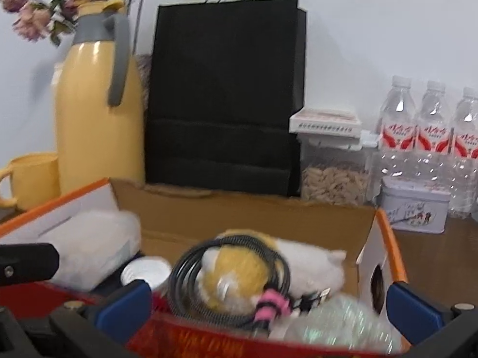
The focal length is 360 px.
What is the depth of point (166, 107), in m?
0.573
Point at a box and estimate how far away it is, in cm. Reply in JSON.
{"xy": [414, 206], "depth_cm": 49.7}
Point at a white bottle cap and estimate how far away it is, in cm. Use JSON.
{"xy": [155, 271], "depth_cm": 28.4}
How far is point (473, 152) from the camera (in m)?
0.525
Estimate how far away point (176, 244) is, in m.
0.416
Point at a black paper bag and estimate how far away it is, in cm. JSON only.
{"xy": [227, 66], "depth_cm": 53.2}
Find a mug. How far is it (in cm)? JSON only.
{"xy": [33, 173], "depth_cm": 46.8}
